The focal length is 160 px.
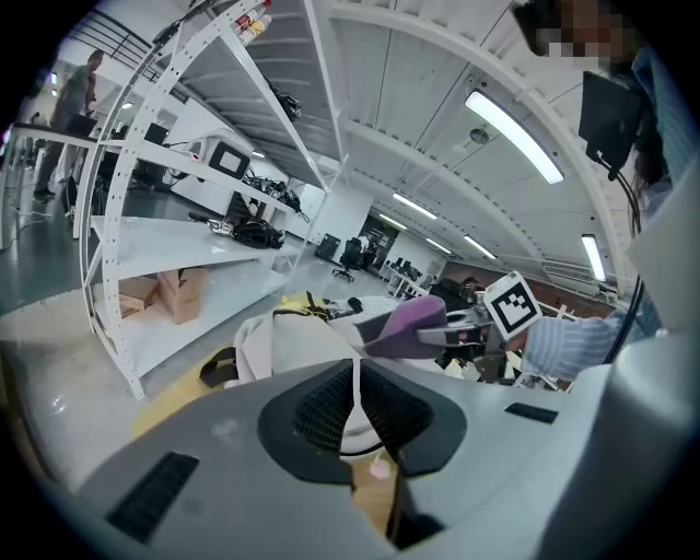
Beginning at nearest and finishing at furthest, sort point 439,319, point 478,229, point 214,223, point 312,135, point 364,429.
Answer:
point 364,429, point 439,319, point 214,223, point 312,135, point 478,229

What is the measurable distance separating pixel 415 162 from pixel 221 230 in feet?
9.592

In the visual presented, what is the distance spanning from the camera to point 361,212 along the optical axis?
16.843 feet

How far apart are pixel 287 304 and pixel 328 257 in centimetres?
514.3

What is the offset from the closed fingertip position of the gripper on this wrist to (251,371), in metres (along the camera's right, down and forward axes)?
(-0.142, 0.066, 0.070)

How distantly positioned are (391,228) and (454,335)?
521.4cm

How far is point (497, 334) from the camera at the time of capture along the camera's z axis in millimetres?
178

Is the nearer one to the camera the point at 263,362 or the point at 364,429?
the point at 364,429

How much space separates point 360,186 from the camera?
4894mm

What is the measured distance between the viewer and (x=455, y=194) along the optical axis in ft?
9.478

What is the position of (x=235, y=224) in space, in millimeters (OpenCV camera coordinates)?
(-920, -431, 1100)

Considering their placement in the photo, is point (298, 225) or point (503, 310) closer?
point (503, 310)

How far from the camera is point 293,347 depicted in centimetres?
24.0

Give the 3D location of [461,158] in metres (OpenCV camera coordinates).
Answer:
(1.623, -1.851, 1.917)

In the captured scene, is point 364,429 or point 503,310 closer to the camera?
point 364,429

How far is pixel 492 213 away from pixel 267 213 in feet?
18.069

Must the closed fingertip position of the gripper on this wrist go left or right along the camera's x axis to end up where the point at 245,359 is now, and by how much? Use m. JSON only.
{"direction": "left", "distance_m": 0.160}

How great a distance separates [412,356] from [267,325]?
26.1 cm

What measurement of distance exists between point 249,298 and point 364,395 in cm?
157.9

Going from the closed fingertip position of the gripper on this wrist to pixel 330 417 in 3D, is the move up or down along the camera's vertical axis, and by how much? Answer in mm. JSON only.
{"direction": "down", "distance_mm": 19}

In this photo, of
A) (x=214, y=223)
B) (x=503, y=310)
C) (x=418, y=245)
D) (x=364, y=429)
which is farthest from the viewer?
(x=418, y=245)

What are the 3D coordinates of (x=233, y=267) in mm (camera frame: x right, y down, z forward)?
(-1381, -143, 1661)

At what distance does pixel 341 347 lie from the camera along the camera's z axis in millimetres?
276

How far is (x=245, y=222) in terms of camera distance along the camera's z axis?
3.761 feet

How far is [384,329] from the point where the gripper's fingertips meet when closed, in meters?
0.188

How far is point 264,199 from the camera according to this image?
2.871 feet

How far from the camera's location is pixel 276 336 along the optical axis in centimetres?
24.7
